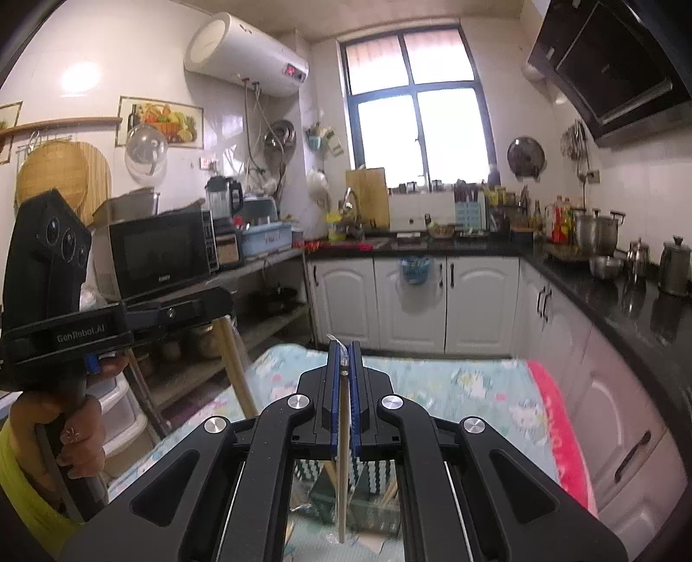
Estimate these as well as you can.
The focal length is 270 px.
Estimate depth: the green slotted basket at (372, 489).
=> 0.29 metres
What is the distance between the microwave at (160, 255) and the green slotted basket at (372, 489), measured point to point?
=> 0.91 metres
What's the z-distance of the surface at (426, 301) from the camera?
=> 1.42 metres
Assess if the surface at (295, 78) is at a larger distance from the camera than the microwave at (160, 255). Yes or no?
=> yes
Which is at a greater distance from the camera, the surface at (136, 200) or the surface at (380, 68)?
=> the surface at (380, 68)
